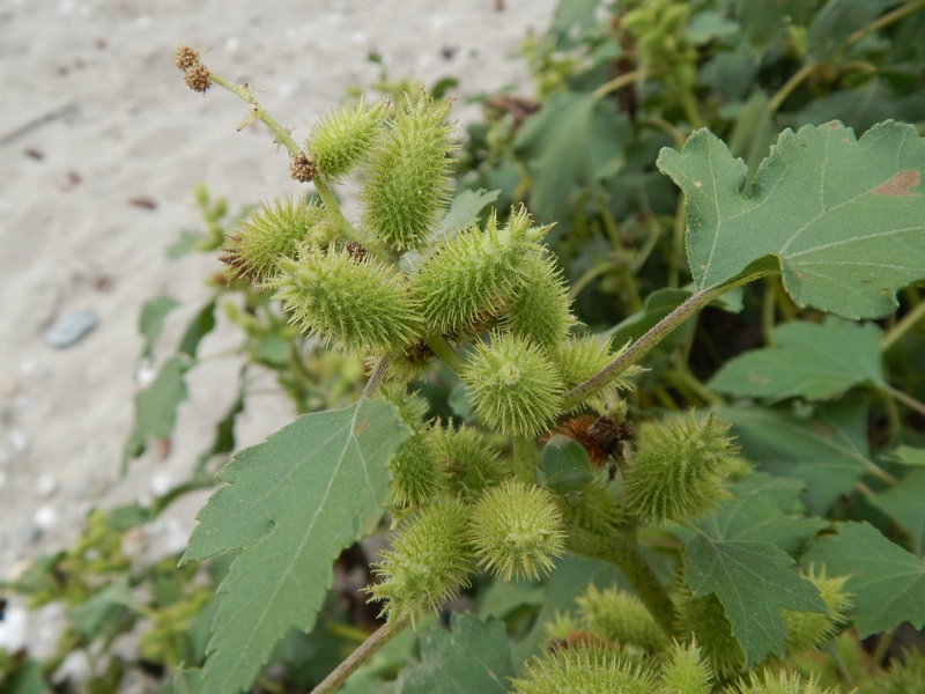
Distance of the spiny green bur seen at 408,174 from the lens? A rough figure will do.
It's roughly 173 millimeters from the lens.
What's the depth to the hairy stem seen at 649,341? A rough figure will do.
Looks like 168 millimeters.
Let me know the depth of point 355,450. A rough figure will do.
About 162 millimeters.
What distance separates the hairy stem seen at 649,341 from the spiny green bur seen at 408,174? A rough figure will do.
I get 45 millimeters.
